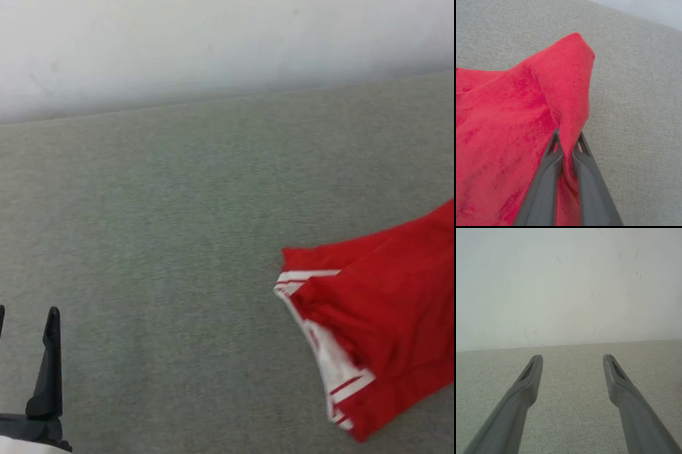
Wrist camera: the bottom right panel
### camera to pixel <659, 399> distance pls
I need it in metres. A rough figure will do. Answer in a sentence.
Seen from the camera, pixel <659, 399> lies at a depth of 0.26 m.

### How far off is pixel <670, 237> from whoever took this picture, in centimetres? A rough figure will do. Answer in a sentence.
Pixel <670, 237> appears at a camera distance of 49 cm.

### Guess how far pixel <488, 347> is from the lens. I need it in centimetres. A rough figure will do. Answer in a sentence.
From the lens, pixel <488, 347> is about 58 cm away.

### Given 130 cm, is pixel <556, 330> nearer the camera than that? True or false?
True

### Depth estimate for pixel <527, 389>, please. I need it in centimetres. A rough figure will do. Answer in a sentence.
Pixel <527, 389> appears at a camera distance of 8 cm.

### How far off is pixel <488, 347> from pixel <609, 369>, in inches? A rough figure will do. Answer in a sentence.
The real-world distance between pixel <609, 369> and pixel <488, 347> is approximately 23 in.

